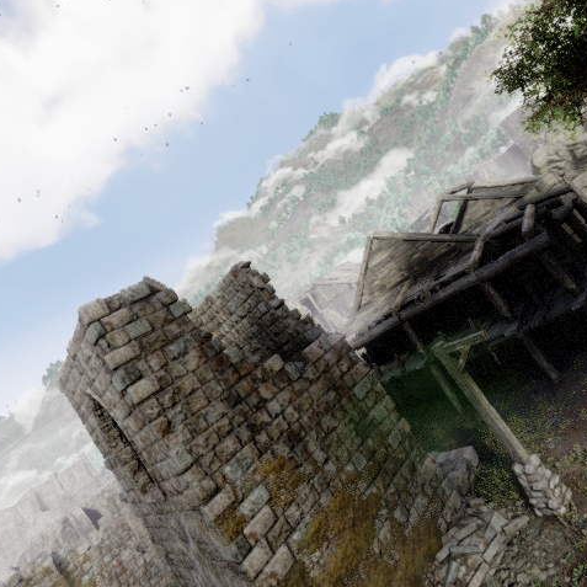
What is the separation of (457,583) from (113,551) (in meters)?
22.5

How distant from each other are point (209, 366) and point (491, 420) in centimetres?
726

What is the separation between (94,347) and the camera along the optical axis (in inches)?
355

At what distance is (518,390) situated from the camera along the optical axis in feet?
52.1

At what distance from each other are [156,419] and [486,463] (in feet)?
36.4

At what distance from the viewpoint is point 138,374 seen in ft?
28.1

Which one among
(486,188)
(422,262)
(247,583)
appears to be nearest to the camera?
(247,583)

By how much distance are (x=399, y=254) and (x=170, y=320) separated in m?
13.5

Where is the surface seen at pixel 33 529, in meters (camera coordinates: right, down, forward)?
(-39.37, 35.68, 62.30)

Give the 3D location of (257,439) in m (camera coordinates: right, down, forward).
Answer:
(-0.83, 3.40, 9.40)

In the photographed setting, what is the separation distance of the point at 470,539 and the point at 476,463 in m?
3.30

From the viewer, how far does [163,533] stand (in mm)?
11451

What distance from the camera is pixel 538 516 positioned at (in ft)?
33.3

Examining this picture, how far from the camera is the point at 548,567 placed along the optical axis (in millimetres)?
8874

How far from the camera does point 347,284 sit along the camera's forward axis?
47786 millimetres

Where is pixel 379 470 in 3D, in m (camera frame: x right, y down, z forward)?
(2.31, 4.72, 10.80)

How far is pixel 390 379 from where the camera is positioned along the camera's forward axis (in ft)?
62.7

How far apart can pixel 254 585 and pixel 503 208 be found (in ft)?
73.4

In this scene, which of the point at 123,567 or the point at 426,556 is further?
the point at 123,567

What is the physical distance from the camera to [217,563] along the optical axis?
30.1 ft

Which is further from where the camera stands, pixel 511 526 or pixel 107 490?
pixel 107 490

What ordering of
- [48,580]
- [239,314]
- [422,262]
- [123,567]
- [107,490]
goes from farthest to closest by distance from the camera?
[107,490] > [123,567] > [48,580] > [422,262] > [239,314]

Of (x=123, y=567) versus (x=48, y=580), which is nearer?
(x=48, y=580)
